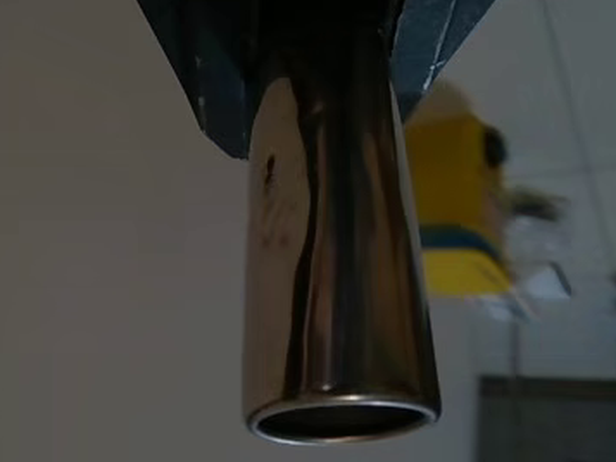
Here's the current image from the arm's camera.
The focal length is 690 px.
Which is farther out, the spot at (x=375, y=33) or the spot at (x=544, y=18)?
The spot at (x=544, y=18)
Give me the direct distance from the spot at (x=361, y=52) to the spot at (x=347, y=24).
0.3 cm
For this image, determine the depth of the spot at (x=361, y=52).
7.1 cm
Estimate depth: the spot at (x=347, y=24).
7.1 cm
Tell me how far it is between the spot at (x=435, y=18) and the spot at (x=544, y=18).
111.7 cm
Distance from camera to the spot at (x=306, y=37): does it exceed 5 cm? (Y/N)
Y
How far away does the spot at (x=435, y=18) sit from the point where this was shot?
7.4 cm
